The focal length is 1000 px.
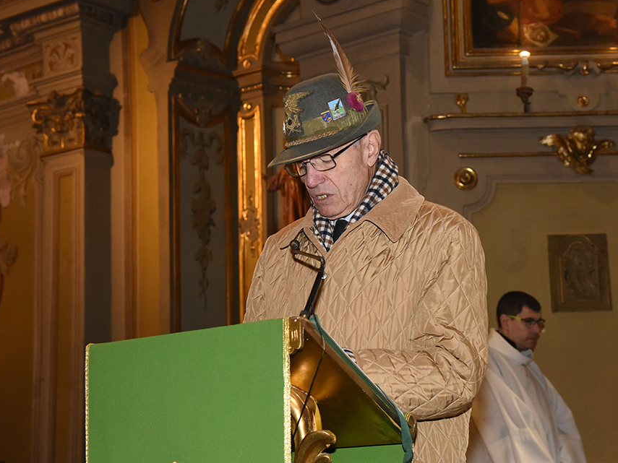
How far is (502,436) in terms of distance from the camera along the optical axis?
16.9 feet

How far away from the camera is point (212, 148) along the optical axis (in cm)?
897

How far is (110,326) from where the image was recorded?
8.60 meters

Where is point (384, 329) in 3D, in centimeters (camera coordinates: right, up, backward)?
(16, -21, -212)

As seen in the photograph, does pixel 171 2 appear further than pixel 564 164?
Yes

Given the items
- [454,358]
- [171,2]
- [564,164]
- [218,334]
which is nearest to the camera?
[218,334]

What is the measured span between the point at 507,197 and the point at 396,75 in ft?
3.23

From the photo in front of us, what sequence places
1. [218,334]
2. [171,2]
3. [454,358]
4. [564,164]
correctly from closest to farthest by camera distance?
[218,334], [454,358], [564,164], [171,2]

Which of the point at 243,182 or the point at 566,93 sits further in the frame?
the point at 243,182

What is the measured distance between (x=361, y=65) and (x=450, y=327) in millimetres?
4364

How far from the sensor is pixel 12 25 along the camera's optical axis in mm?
9090

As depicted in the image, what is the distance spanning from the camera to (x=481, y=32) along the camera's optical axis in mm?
6141

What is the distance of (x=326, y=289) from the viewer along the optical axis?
222 centimetres

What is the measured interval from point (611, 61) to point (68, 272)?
484 cm

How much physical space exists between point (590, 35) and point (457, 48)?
2.73ft

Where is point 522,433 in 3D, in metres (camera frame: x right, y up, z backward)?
(1.11, -1.05, -5.16)

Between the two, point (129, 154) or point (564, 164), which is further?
point (129, 154)

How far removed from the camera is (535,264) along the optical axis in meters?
5.87

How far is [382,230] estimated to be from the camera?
7.14 ft

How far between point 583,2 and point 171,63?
3714 mm

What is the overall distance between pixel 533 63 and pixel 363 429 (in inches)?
183

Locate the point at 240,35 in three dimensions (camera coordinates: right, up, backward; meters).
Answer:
(-0.63, 1.79, -9.25)

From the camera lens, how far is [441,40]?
20.0 feet
